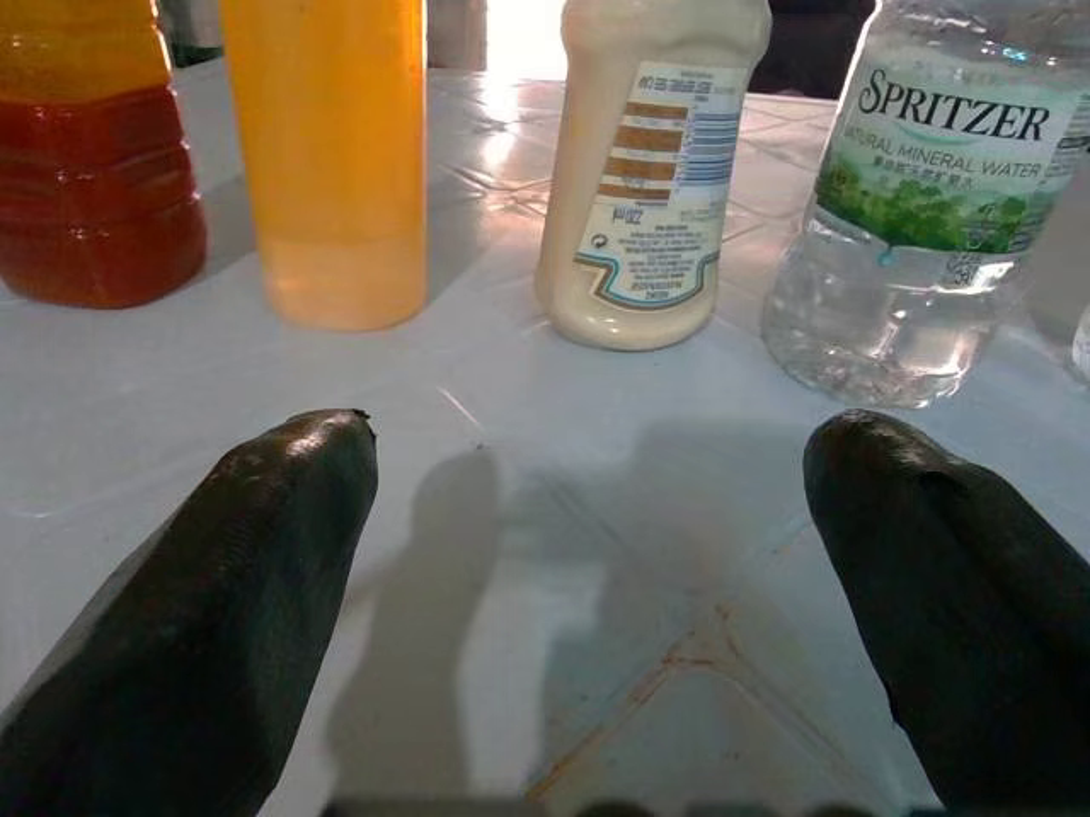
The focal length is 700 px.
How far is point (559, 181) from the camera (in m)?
0.196
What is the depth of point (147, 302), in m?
0.222
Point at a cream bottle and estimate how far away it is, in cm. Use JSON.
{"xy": [656, 171], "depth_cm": 18.7}
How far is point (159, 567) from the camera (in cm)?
6.1
